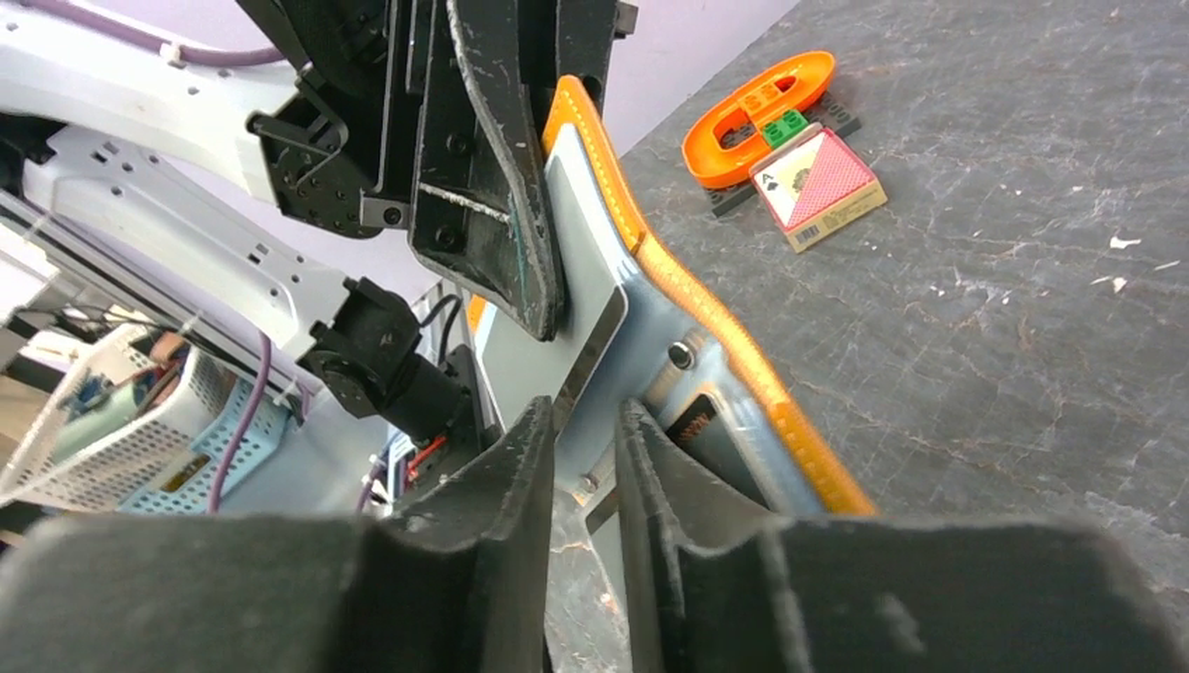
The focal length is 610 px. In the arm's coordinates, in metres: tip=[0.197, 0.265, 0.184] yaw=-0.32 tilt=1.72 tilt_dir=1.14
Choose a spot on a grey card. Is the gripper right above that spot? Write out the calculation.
Grey card: pixel (568, 267)
Where the gripper would land: (585, 406)
Error right in the image ≈ 0.012 m (measured in the arm's xy plane; from this camera angle, the point appears left of the landing spot)
Error up in the image ≈ 0.021 m
Image right, in the arm's axes = (cos(yaw), sin(yaw)) = (cos(-0.32), sin(-0.32)) = (0.949, -0.315)
Image up, in the arm's axes = (-sin(yaw), cos(yaw)) = (0.315, 0.949)
Move = error right * image right + error up * image up = 0.012 * (0.949, -0.315) + 0.021 * (0.315, 0.949) = (0.018, 0.016) m
New position = tip + move = (0.197, 0.265) + (0.018, 0.016) = (0.215, 0.281) m
Distance to move = sqrt(0.018^2 + 0.016^2) = 0.024 m
Lined up (within 0.02 m)? 0.024 >= 0.02, so no
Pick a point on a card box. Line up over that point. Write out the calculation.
Card box: pixel (813, 189)
Where the gripper would land: (585, 406)
Error right in the image ≈ 0.079 m
Error up in the image ≈ 0.277 m
Image right, in the arm's axes = (cos(yaw), sin(yaw)) = (cos(-0.32), sin(-0.32)) = (0.949, -0.315)
Image up, in the arm's axes = (-sin(yaw), cos(yaw)) = (0.315, 0.949)
Move = error right * image right + error up * image up = 0.079 * (0.949, -0.315) + 0.277 * (0.315, 0.949) = (0.162, 0.238) m
New position = tip + move = (0.197, 0.265) + (0.162, 0.238) = (0.359, 0.503) m
Distance to move = sqrt(0.162^2 + 0.238^2) = 0.288 m
Lined up before the move (within 0.02 m)? 0.288 >= 0.02, so no
